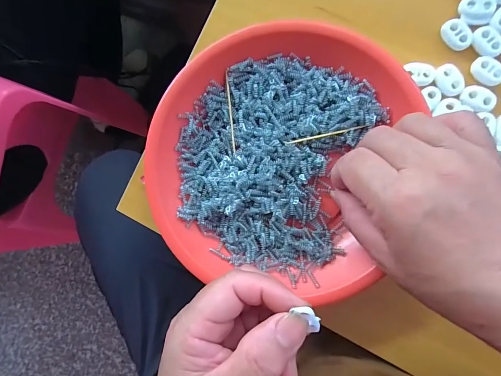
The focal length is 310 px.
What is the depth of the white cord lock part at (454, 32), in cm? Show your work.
Endpoints: (456, 18), (456, 51)
Physical span ≈ 2.3 cm
Span in pixels = 51 - 18 = 33 px
Depth = focal length * physical span / span in pixels = 310 * 2.3 / 33 = 21.6 cm
